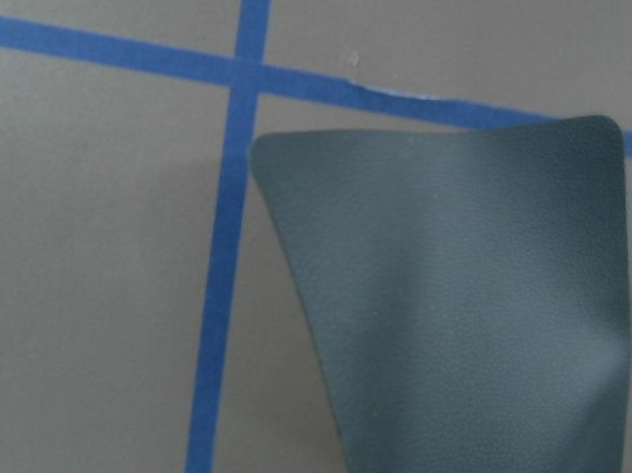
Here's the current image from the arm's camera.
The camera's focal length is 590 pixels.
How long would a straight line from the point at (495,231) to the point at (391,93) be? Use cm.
Going straight from the point at (495,231) to the point at (391,93) covers 6.1cm.
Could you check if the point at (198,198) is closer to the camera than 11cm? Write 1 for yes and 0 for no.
0
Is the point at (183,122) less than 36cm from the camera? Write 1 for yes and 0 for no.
1
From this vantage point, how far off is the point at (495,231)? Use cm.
The camera sees the point at (495,231) at a depth of 20.7cm.
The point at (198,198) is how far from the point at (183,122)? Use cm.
The vector from the point at (183,122) to the point at (198,198) has a length of 2.6cm.
